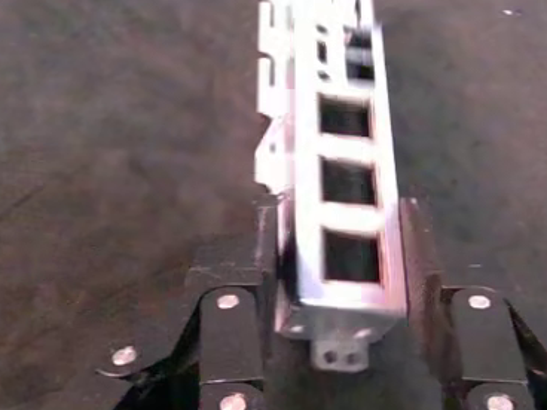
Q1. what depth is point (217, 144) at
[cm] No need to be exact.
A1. 19 cm

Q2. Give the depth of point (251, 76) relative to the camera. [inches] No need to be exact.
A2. 8 in

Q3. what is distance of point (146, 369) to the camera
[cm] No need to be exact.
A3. 10 cm

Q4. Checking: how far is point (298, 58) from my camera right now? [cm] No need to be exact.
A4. 18 cm

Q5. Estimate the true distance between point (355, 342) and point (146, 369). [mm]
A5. 72 mm

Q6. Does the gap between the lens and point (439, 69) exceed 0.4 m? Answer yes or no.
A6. No

